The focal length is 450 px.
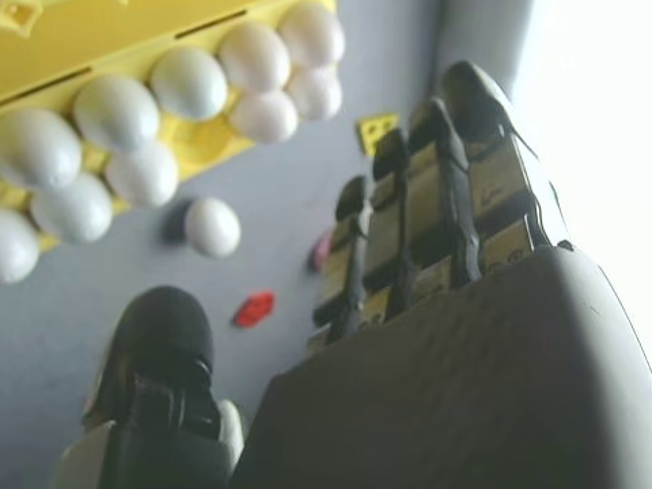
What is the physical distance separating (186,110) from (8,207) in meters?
0.108

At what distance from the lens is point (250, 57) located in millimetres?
271

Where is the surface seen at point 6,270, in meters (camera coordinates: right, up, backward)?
(-0.169, -0.014, -0.245)

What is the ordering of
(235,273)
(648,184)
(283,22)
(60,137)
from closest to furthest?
(60,137) → (283,22) → (648,184) → (235,273)

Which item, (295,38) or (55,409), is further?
(55,409)

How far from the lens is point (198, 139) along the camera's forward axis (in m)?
0.326

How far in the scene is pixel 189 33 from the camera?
0.258m

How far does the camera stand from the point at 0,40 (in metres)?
0.215

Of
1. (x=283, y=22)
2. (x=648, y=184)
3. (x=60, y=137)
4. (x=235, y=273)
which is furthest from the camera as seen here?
(x=235, y=273)

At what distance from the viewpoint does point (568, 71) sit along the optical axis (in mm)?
373

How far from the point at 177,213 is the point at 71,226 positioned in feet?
0.390

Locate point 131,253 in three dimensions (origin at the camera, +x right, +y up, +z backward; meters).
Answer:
(-0.156, -0.007, -0.369)

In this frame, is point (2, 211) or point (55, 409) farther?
point (55, 409)

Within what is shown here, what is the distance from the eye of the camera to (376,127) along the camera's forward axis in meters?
0.465

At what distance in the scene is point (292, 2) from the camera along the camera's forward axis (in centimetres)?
28.5

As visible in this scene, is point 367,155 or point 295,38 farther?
point 367,155

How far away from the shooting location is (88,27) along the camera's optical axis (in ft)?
0.756

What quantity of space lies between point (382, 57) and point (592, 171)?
22.8 centimetres

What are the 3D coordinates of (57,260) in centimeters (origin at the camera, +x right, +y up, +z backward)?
(-19.0, -1.1, -32.8)

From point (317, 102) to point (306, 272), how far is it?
288 millimetres

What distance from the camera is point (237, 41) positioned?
0.886 ft

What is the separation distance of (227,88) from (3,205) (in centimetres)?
14.3

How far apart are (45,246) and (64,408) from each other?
0.240 meters
